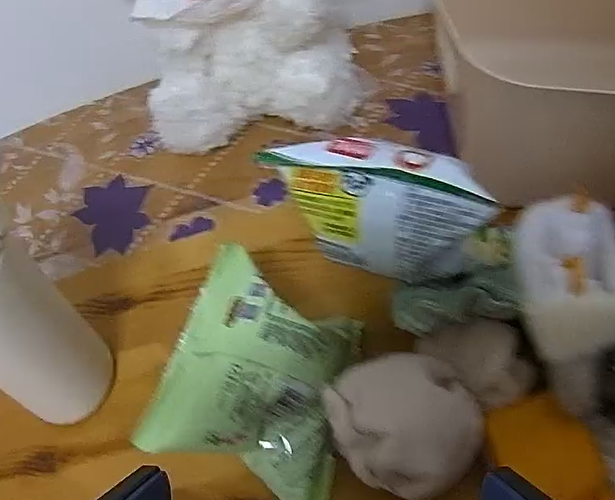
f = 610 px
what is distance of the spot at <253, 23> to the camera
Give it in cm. about 41.6 centimeters
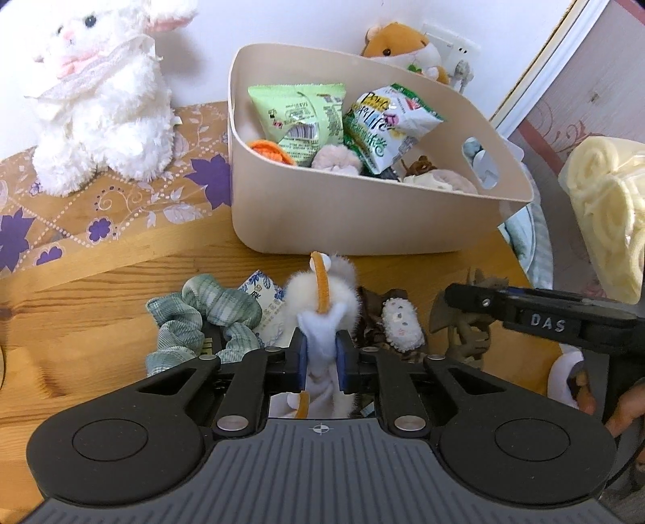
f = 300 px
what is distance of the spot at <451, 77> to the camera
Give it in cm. about 47.4 centimeters
